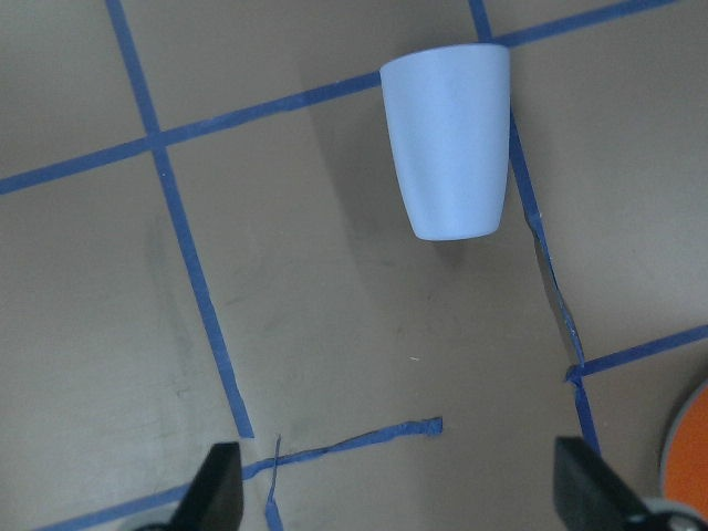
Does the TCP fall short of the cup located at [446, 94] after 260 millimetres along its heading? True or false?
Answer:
false
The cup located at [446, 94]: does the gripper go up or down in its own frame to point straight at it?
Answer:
up
